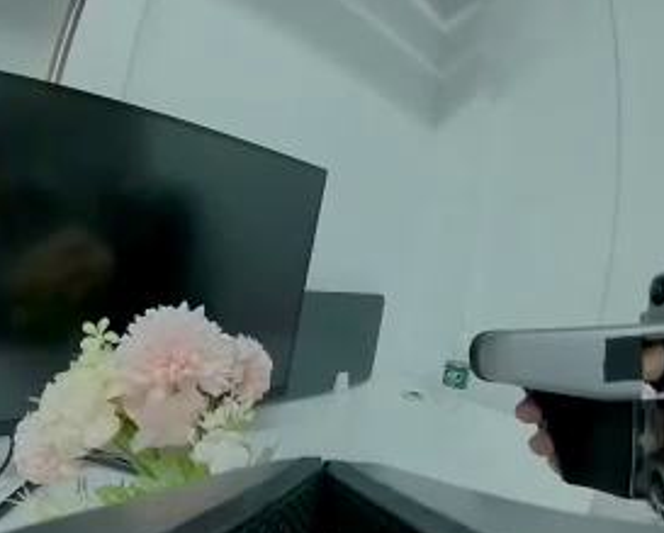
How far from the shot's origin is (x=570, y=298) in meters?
0.855

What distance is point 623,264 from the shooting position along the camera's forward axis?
772 mm

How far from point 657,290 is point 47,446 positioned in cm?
33.5

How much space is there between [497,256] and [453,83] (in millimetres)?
570

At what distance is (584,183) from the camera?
0.853 m

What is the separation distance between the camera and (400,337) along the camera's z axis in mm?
1085

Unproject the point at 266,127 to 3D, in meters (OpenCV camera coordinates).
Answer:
(-0.129, -0.276, 0.699)

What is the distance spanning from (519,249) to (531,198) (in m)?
0.147

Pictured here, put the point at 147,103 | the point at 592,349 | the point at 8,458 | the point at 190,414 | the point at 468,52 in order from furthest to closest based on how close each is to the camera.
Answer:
the point at 468,52 > the point at 147,103 > the point at 8,458 > the point at 190,414 > the point at 592,349

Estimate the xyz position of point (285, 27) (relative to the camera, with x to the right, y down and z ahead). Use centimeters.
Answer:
(-9.4, -50.0, 69.5)

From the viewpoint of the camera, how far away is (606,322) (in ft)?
2.571

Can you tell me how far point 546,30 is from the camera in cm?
92.6

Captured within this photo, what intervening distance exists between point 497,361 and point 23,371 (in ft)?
1.351

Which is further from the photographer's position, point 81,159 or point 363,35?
point 363,35

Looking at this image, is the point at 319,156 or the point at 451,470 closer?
the point at 451,470

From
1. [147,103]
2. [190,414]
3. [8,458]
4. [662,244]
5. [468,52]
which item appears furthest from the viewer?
[468,52]

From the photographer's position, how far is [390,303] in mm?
1038

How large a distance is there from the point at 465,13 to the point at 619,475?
1.381 meters

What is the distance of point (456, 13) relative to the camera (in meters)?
1.106

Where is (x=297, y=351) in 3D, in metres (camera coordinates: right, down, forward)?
(-0.070, 0.175, 0.736)

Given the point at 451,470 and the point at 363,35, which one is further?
the point at 363,35

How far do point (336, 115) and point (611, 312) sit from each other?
2.691 feet

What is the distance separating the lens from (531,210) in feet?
3.100
